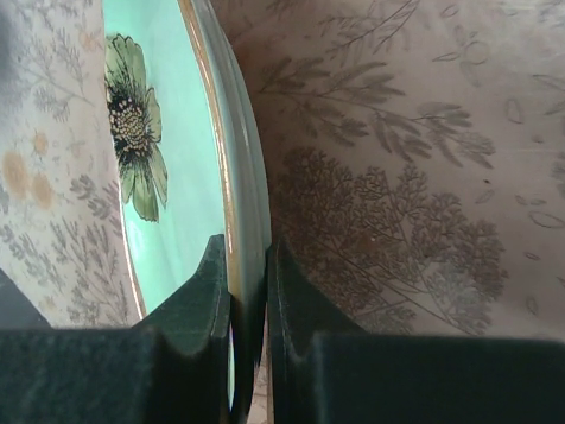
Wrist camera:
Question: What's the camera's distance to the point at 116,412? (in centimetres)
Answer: 3.8 centimetres

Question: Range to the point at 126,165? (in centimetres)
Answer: 25.3 centimetres

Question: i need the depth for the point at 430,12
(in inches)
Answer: 6.6 inches

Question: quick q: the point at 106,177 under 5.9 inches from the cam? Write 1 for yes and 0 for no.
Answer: 0

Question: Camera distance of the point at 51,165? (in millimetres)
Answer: 337 millimetres

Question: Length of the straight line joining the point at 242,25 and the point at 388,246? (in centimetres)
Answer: 12.1 centimetres

